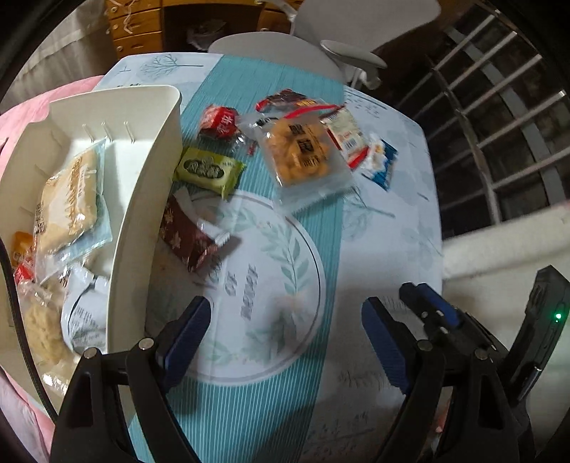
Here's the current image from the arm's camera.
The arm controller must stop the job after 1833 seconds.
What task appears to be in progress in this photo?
Sorting packaged items
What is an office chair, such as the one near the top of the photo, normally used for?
It is normally used for sitting at a desk or table.
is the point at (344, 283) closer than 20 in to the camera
Yes.
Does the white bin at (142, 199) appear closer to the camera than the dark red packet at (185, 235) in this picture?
Yes.
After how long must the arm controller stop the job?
The arm controller must stop the job after 1833 seconds.
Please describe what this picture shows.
The picture shows black robotic grippers over a table with a patterned covering, on which several small packets lie beside a white bin holding more packages.
